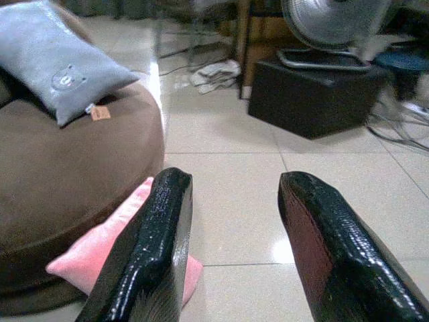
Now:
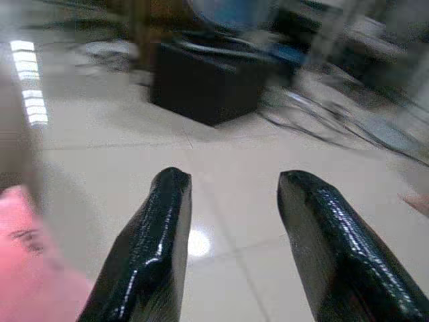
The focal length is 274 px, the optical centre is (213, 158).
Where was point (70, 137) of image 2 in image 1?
[186, 144]
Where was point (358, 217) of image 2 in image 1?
on the gripper
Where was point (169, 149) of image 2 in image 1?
[266, 158]
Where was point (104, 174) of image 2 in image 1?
[210, 176]
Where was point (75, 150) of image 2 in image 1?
[189, 155]
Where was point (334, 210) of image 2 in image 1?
on the gripper
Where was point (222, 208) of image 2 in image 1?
hidden
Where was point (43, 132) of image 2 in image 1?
[167, 139]
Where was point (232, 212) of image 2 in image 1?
hidden
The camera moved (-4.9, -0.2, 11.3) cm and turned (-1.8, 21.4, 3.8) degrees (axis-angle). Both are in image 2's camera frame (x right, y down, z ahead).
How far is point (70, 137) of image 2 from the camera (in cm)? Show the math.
In image 1: (186, 144)
Lens distortion: small
With the camera's turn undone = (186, 144) rotated by (1.8, -21.4, -3.8) degrees = (72, 139)
Disparity in x = 72 - 70 = 2 px, too small to triangulate
Depth ≈ 104.0 cm
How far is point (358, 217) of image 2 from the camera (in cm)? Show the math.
In image 1: it moves with the camera, so can't triangulate
Depth ≈ 6.8 cm
